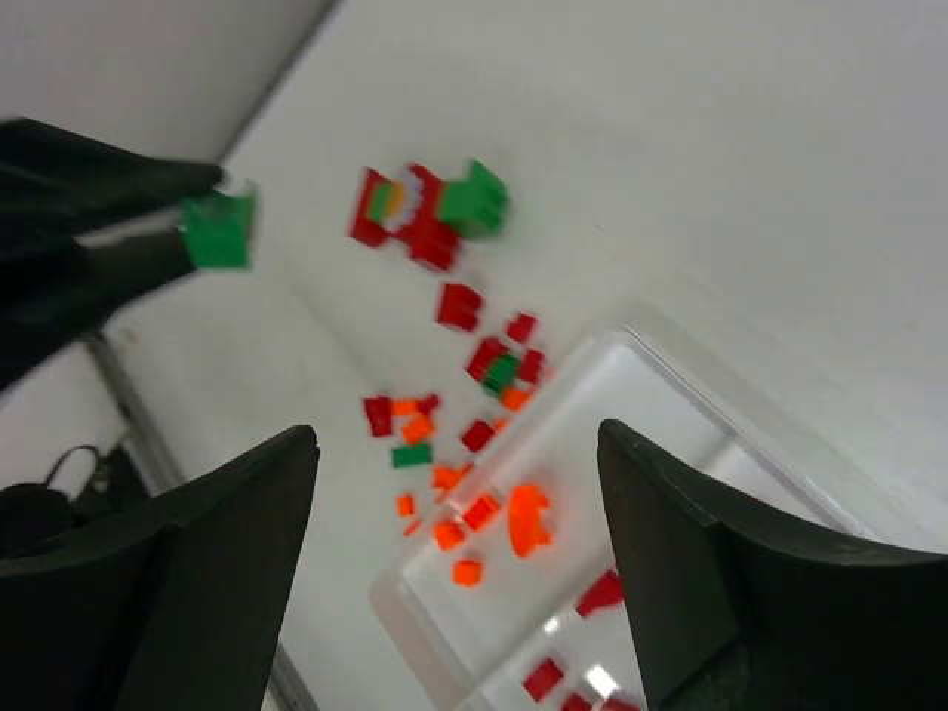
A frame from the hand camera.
In the left-right direction, the small green lego at <416, 455> is displaced from the claw by 4.1 centimetres to the left.
The lateral offset of the small red lego at <548, 674> from the gripper fingertips is 5.1 centimetres to the right.
In the gripper's forward direction, the gap from the tips to the small green lego at <416, 455> measures 15.5 centimetres.
